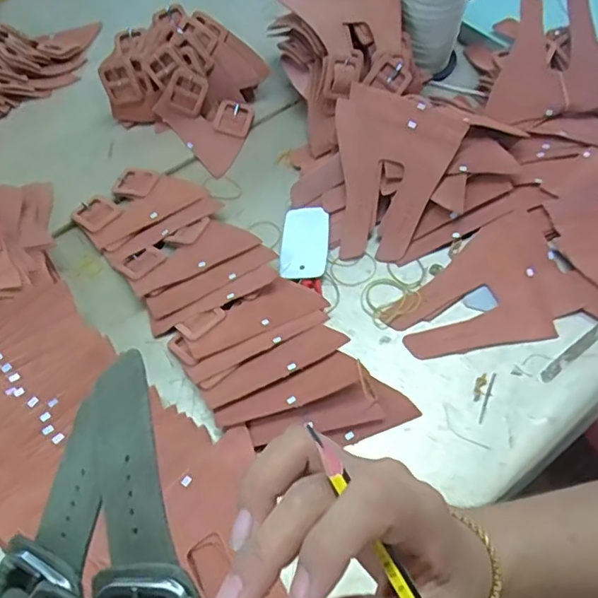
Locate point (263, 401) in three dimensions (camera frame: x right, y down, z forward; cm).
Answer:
(-3.3, 9.5, 51.5)

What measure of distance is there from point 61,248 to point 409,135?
1.379ft

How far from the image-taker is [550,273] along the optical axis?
595mm

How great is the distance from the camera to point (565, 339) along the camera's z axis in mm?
560

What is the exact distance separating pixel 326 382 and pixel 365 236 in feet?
0.654

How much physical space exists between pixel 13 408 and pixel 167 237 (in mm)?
242

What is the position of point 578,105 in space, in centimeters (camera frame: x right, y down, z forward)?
(33.8, -23.4, 67.3)

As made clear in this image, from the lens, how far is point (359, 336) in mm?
569

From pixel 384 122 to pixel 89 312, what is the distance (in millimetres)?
392

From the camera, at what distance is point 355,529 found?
0.185 m

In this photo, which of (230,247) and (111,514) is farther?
(230,247)

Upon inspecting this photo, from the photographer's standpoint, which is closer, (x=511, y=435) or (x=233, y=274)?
(x=511, y=435)

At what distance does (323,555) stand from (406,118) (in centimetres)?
53.4

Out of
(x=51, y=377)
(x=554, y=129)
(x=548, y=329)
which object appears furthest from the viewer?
(x=554, y=129)

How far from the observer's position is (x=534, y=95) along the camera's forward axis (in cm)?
68.9

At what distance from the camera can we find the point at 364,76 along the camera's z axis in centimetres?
70.1

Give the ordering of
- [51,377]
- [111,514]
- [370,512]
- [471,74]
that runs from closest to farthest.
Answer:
[370,512]
[111,514]
[51,377]
[471,74]

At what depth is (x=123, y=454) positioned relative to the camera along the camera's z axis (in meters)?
0.234

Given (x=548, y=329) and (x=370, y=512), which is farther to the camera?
(x=548, y=329)

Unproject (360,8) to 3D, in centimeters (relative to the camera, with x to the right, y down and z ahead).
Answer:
(7.5, -35.6, 68.1)

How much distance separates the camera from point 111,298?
2.024ft

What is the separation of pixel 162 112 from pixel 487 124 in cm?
41.0

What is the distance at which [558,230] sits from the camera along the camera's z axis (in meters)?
0.610
